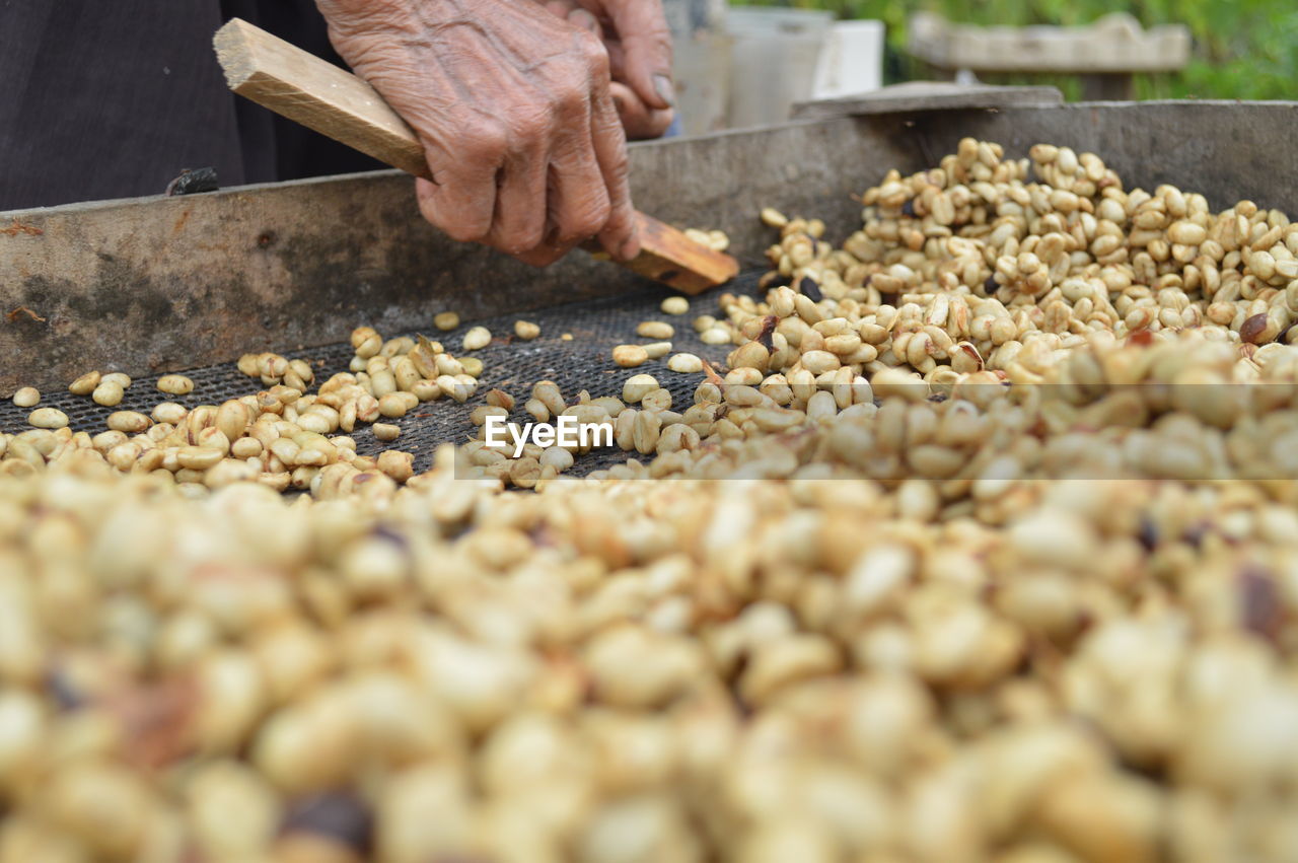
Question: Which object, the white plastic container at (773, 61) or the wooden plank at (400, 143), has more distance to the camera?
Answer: white plastic container

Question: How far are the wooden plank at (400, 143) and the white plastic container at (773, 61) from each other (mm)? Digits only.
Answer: 629

